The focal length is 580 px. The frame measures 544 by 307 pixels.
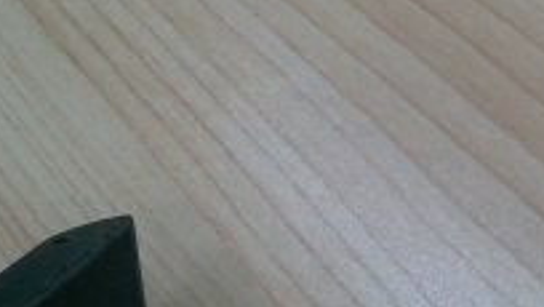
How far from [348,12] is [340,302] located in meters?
0.066

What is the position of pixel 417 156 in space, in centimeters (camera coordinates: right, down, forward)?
(2.8, 0.0, 10.8)

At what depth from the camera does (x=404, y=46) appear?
0.122 meters

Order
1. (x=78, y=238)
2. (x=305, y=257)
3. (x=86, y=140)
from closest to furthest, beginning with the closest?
(x=78, y=238)
(x=305, y=257)
(x=86, y=140)

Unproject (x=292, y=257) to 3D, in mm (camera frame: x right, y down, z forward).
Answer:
(4, 18, 101)

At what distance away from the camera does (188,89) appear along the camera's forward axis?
0.409 feet

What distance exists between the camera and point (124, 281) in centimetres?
8.1

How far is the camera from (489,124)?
0.358ft

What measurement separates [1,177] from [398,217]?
7.6cm

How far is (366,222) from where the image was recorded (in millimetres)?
102

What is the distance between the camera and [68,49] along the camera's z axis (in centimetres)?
13.5

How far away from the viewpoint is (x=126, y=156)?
0.387 ft

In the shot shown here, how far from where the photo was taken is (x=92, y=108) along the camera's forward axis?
12.6 cm

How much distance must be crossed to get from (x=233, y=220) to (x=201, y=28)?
48 millimetres

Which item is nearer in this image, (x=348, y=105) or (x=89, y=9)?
(x=348, y=105)

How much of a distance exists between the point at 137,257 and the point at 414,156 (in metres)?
0.053

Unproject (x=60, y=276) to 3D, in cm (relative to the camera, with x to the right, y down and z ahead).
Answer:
(-2.3, 1.4, 6.9)

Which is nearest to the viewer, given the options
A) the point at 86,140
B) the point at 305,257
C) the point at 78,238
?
the point at 78,238

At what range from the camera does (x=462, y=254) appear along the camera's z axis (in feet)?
0.316

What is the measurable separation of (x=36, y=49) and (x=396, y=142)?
8.0 centimetres

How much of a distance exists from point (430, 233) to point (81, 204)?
0.211 ft

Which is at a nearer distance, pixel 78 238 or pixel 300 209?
pixel 78 238

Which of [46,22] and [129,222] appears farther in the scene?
[46,22]
